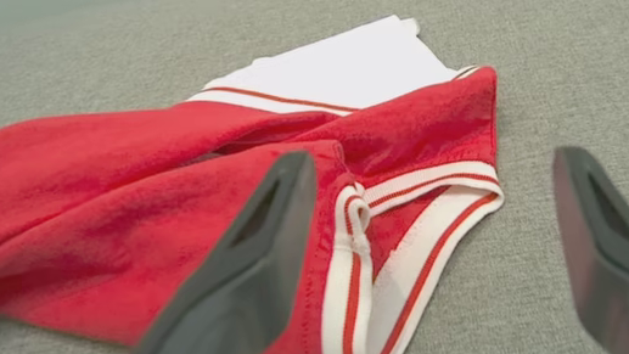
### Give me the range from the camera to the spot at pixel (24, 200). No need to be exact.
25 cm.

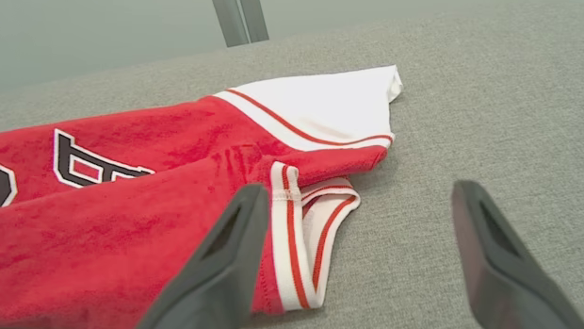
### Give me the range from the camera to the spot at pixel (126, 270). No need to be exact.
22 cm.

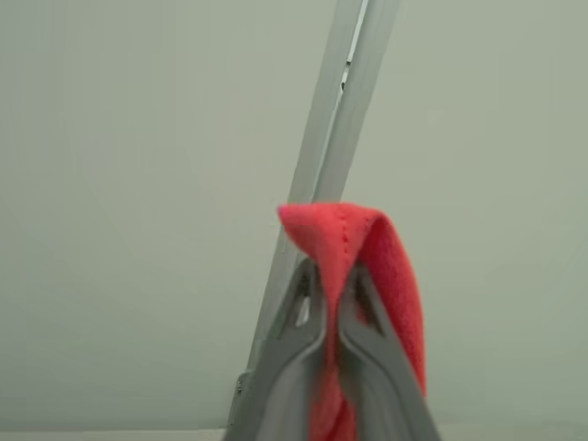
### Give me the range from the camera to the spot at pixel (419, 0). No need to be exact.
56 cm.

